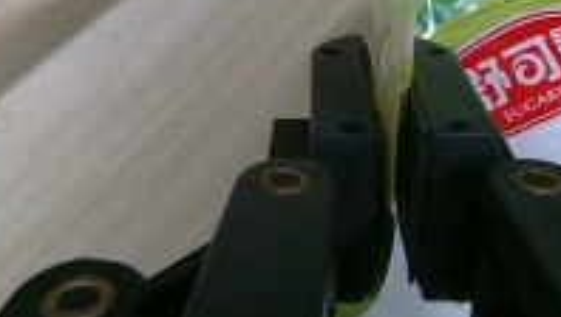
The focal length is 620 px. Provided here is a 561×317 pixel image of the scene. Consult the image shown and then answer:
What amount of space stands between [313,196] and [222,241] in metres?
0.013

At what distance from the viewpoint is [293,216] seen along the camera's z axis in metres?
0.070

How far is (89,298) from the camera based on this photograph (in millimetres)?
67

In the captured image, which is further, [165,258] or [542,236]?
[165,258]

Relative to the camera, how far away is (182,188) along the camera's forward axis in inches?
5.55

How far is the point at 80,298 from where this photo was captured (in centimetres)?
6.7

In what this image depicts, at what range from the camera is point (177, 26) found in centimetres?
14.8

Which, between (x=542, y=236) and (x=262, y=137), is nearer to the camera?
(x=542, y=236)

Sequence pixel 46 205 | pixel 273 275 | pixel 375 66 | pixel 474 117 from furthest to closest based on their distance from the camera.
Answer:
pixel 46 205, pixel 375 66, pixel 474 117, pixel 273 275

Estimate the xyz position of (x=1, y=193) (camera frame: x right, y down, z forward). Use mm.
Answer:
(-59, 7, 137)

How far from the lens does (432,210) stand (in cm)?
8.3

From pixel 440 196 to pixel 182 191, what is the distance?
0.073 meters

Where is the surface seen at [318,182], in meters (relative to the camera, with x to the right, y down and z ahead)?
(0.005, 0.003, 0.076)

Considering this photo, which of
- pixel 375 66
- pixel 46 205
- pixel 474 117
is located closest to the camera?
pixel 474 117

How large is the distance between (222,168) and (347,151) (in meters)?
0.063

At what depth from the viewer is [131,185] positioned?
0.459ft

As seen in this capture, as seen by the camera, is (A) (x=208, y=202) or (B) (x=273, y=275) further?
(A) (x=208, y=202)

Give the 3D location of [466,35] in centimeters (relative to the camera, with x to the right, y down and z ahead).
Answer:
(4.0, -2.6, 12.7)

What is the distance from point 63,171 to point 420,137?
0.285ft

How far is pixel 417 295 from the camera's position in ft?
0.463

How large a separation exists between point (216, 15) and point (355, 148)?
0.257ft

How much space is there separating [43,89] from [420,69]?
8.8cm

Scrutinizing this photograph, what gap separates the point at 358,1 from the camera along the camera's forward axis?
0.154 meters
